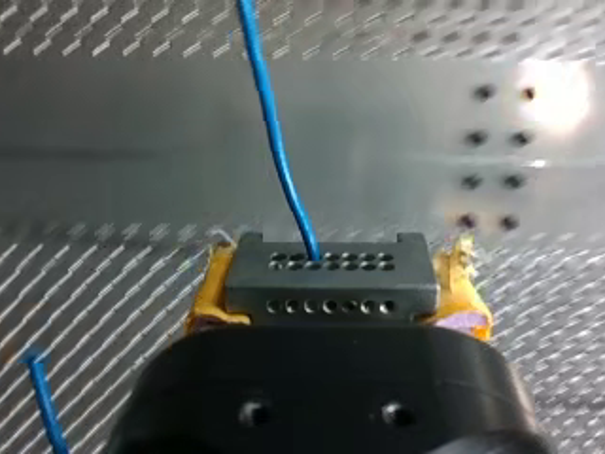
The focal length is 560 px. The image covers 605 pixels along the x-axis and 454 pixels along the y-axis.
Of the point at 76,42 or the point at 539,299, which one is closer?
the point at 76,42

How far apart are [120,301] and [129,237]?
0.05 meters

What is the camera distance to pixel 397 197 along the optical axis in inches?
16.08

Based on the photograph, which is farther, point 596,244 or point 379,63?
point 596,244

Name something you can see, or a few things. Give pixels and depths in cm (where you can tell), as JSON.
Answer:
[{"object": "connector", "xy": [328, 294], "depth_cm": 11.4}, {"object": "blue cable", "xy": [273, 142]}]

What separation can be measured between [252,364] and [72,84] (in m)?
0.37

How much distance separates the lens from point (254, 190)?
16.19 inches

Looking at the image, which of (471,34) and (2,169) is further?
(2,169)

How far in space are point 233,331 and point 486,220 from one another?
0.36 meters

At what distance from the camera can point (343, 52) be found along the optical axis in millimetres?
380

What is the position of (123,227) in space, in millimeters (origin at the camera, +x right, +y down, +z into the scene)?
(-131, 1, 424)

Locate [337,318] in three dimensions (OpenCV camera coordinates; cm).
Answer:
(0.7, 1.9, 11.6)

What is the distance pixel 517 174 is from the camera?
1.311ft

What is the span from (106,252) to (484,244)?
0.28 metres

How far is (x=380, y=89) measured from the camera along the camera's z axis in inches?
15.21

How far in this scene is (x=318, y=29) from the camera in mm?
376

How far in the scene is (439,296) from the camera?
4.48 inches

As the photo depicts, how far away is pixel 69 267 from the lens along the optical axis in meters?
0.43
